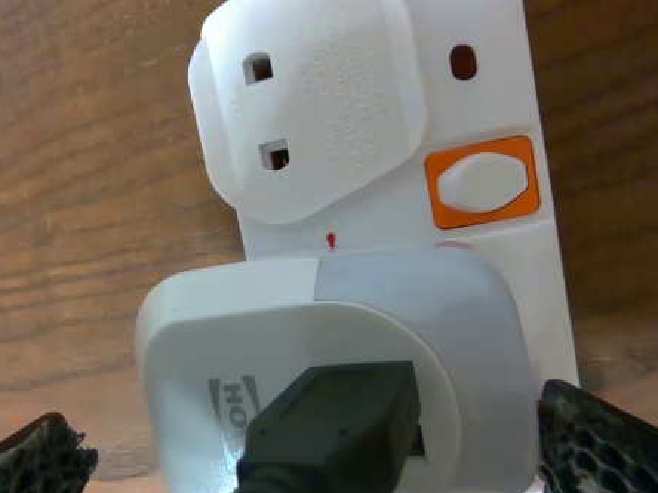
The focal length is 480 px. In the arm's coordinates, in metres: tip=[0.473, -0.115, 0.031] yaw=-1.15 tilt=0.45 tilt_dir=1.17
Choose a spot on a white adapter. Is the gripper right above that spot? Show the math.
White adapter: at (368, 117)
Going straight down, the gripper lands at: (284, 440)
Gap right in the picture ≈ 0.013 m
Gap up in the picture ≈ 0.063 m
Picture right, in the arm's axes = (cos(yaw), sin(yaw)) = (cos(-1.15), sin(-1.15)) = (0.408, -0.913)
Picture up, in the arm's axes = (-sin(yaw), cos(yaw)) = (0.913, 0.408)
Move = gap right · picture right + gap up · picture up = 0.013 · (0.408, -0.913) + 0.063 · (0.913, 0.408) = (0.063, 0.014) m
New position = tip + move = (0.473, -0.115) + (0.063, 0.014) = (0.536, -0.101) m
Length of the move = √(0.063² + 0.014²) = 0.065 m
Lined up (within 0.02 m)? 0.065 ≥ 0.02, so no
